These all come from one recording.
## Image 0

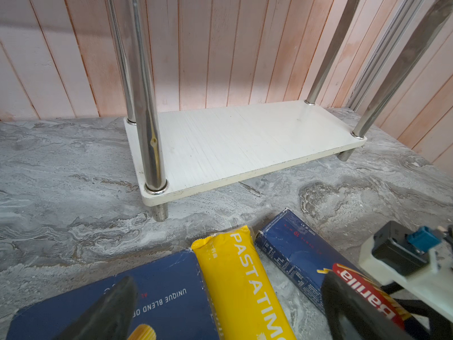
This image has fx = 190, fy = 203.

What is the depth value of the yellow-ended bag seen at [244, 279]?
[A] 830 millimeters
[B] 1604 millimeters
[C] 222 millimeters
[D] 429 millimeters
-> C
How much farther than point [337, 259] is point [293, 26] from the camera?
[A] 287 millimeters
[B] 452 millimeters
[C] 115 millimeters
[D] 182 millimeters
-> A
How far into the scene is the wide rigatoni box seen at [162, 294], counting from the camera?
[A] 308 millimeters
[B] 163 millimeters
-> B
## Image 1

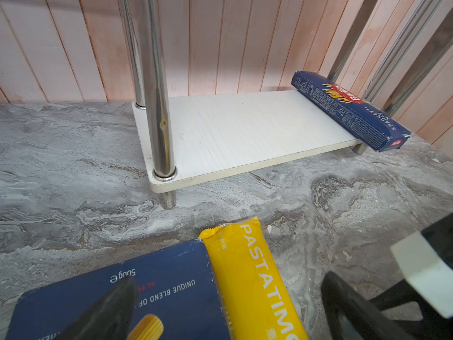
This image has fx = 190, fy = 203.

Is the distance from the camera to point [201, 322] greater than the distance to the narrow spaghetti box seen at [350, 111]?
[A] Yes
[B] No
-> B
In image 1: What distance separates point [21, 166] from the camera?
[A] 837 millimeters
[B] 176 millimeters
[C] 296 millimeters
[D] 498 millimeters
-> C
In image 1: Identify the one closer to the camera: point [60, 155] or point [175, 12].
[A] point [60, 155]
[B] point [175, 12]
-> A
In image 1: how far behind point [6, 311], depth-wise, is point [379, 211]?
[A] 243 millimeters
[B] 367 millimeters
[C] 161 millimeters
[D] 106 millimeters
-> C
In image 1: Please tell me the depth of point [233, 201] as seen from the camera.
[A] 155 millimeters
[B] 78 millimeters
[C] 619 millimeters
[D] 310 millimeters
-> D
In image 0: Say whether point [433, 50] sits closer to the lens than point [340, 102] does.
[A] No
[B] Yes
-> B
